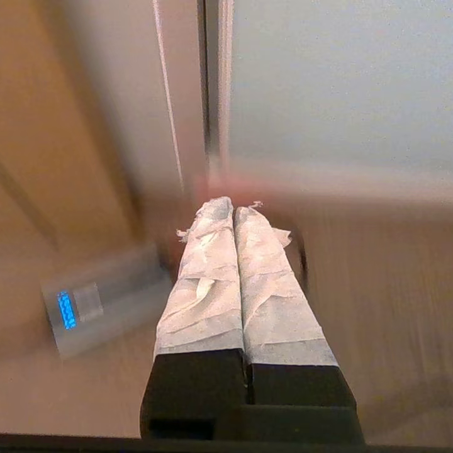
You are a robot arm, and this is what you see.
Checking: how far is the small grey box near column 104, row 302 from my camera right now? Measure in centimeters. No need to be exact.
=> The camera is 68 cm from the small grey box near column 104, row 302.
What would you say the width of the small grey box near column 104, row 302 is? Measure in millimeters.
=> The small grey box near column 104, row 302: about 209 mm.
